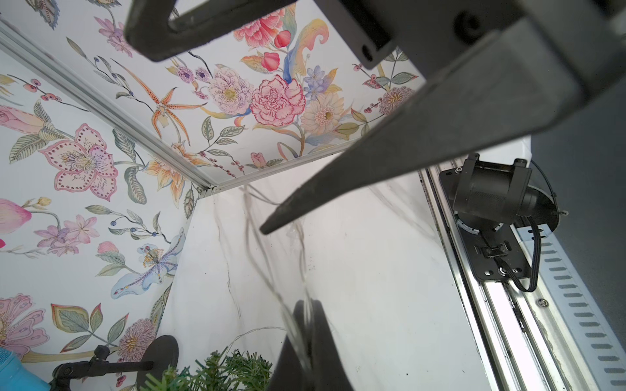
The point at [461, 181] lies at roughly 11.7 in from the camera.
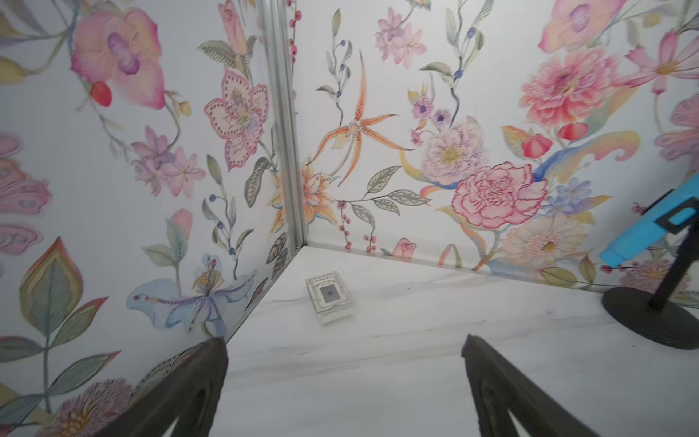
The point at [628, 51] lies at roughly 13.8 in from the camera.
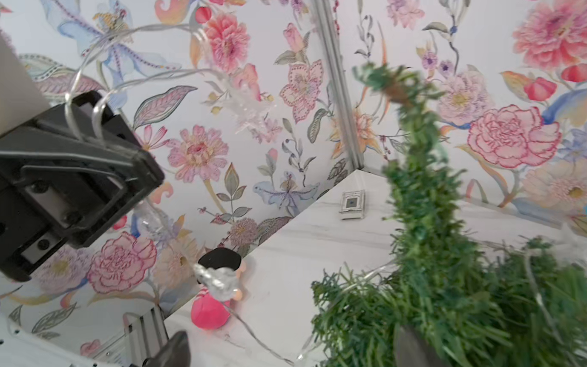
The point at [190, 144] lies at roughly 27.8 in from the camera.
